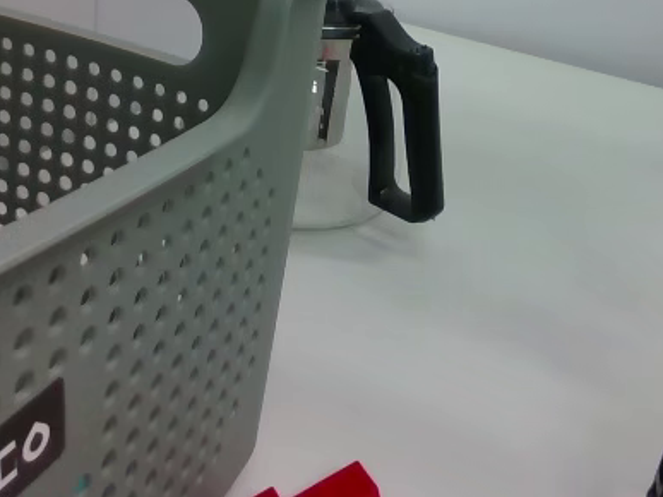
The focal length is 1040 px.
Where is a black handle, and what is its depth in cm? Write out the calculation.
Pixel: (386, 55)
Opposite edges: (388, 10), (413, 221)
Size in pixels = √((413 − 388)² + (221 − 10)²) = 212 px
Real size ≈ 10.9 cm
Distance = focal length × real size ÷ size in pixels = 1040 × 10.9 ÷ 212 = 53.5 cm
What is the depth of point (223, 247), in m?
0.294
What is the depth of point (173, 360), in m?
0.283
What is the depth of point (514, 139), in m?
0.727
